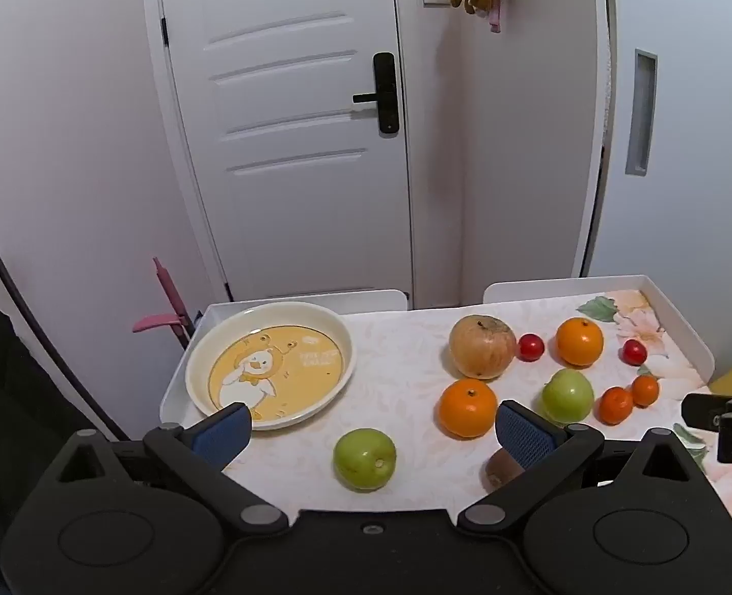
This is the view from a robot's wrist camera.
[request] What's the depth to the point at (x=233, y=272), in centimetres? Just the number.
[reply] 147.0
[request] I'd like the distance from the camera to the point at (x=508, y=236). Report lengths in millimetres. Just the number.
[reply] 869
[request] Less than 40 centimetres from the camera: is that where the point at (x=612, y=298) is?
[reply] Nope.
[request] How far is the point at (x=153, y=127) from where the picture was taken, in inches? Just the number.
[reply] 40.8
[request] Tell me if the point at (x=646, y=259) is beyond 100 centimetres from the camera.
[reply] Nope.
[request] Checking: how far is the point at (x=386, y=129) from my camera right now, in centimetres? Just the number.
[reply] 115.6
